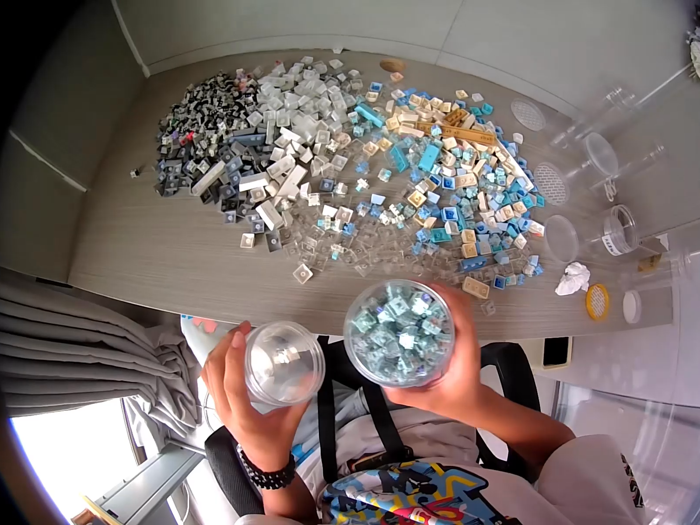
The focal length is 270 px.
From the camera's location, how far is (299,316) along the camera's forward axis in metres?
0.308

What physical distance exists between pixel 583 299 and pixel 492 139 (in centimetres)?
30.9

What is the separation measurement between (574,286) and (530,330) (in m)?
0.106

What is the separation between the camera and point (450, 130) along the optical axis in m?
0.339

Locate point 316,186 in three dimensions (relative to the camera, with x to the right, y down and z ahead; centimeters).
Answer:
(-4.7, -10.0, 34.5)

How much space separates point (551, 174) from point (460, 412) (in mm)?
431

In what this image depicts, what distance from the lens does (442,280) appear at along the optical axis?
12.71 inches

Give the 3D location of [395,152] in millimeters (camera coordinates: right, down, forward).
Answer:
(59, -155, 352)

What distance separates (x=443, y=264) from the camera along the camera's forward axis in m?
0.326

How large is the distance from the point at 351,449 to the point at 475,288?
12.52 inches

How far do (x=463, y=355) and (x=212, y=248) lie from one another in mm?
321

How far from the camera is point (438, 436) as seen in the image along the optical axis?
374mm

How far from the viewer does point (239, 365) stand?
17.8 cm

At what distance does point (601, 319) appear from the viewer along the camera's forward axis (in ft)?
1.045

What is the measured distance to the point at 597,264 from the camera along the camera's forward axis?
1.123 feet

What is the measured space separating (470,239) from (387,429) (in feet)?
1.044

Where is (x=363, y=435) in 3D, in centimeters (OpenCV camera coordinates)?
(1.1, 27.9, 37.2)

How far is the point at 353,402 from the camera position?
435 mm
